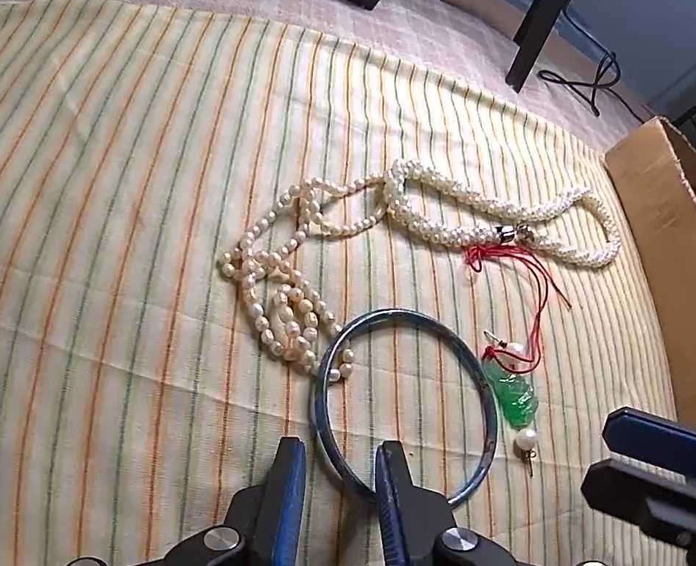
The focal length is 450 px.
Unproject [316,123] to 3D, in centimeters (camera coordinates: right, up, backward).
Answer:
(-1.3, 7.0, -18.8)

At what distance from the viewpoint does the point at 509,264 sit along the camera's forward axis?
0.200 m

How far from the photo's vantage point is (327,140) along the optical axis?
0.611 ft

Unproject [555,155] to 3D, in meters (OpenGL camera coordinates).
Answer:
(0.140, 0.090, -0.275)

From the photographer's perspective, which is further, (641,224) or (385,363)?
(641,224)

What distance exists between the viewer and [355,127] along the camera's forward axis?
0.197 m

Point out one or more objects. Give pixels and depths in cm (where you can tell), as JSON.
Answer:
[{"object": "green pendant", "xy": [514, 395], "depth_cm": 16.4}, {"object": "thin blue bangle", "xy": [404, 407]}, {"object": "thin pearl strand", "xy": [284, 294]}]

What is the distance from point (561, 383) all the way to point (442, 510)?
0.121m

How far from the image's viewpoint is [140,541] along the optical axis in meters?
0.093

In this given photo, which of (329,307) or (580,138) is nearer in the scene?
(329,307)

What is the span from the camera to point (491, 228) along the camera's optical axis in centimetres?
19.8

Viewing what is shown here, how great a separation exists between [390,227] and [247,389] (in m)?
0.088

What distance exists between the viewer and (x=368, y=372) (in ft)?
0.476

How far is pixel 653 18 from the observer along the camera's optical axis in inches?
53.61

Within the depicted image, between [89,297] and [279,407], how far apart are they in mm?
65

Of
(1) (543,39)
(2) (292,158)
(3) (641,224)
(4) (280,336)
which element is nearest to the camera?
(4) (280,336)

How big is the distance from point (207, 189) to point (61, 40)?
111mm

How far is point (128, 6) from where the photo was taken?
174 millimetres
